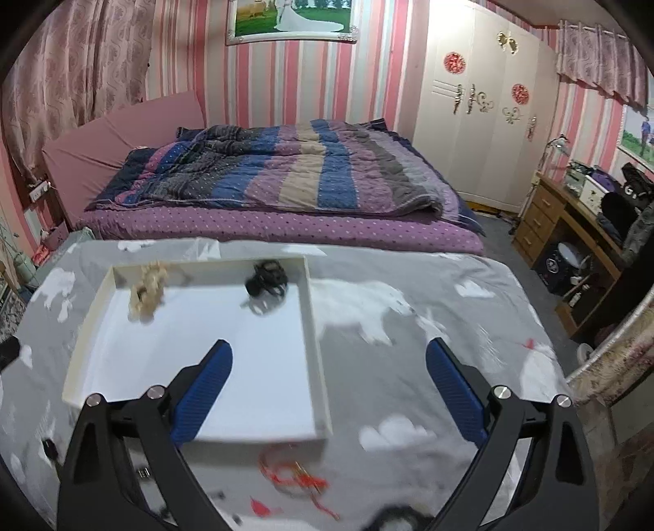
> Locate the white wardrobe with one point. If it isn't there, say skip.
(x=482, y=123)
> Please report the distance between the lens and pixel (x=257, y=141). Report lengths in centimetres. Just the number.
144
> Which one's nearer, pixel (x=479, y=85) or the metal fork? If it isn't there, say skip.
skip
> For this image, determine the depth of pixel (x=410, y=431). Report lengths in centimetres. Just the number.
22
